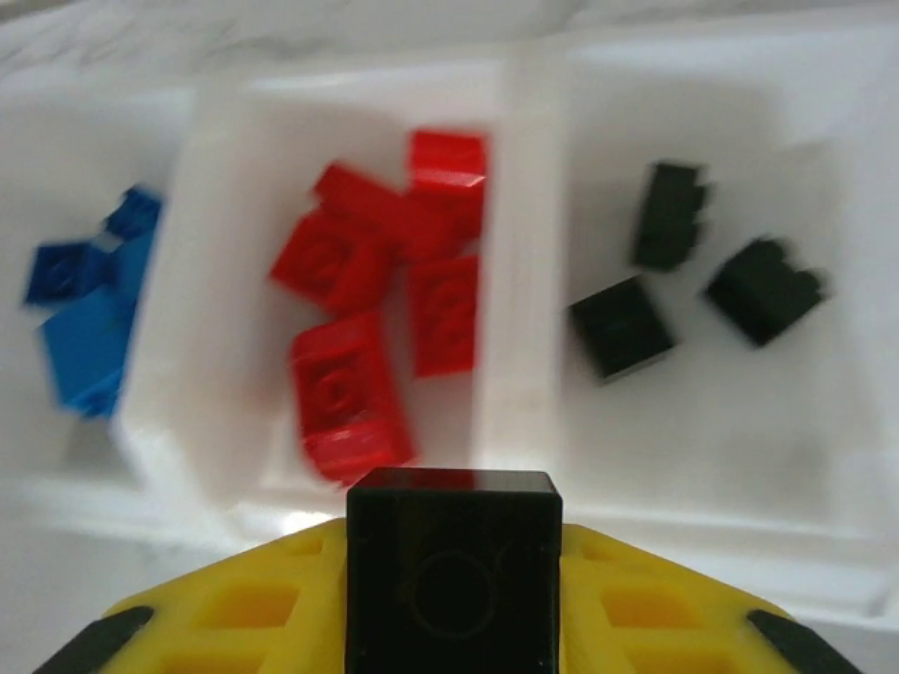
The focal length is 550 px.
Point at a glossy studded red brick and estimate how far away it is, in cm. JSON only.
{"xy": [441, 287], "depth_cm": 22.8}
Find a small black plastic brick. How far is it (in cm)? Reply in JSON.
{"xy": [454, 551], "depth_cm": 8.1}
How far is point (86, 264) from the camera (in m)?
0.25
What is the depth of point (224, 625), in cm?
6.9
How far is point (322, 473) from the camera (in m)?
0.20
